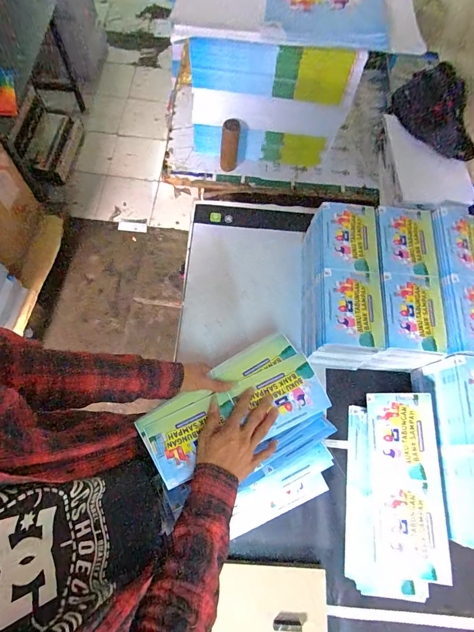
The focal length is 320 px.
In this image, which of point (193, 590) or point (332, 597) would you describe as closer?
point (193, 590)

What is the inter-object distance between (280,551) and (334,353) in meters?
0.38

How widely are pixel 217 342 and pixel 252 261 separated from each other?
0.23 meters

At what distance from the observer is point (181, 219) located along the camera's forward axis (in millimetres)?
1891

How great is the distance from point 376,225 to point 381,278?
0.12 m

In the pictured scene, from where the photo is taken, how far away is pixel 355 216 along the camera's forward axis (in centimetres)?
71.2

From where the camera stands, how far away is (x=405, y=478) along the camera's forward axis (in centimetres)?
57.1

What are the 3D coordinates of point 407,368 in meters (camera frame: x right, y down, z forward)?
(0.353, 0.117, 0.692)

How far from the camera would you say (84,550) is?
0.28 meters

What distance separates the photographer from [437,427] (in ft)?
1.93

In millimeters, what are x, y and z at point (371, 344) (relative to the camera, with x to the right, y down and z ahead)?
(238, 57, 593)

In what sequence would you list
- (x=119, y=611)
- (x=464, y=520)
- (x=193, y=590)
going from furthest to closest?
(x=464, y=520) > (x=193, y=590) > (x=119, y=611)

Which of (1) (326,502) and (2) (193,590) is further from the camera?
(1) (326,502)

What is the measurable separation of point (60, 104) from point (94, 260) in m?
1.11

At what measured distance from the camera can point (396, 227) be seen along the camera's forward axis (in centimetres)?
71.4

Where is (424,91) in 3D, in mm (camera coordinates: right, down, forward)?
(455, -539, 901)

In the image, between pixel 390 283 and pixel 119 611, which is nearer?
pixel 119 611

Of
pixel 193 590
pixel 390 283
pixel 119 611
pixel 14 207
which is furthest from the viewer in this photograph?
pixel 14 207

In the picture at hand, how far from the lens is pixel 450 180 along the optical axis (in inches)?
33.35

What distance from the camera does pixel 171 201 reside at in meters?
1.96

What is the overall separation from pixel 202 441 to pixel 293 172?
2.345ft

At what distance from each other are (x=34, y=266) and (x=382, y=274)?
59.65 inches

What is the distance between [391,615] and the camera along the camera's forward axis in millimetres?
526
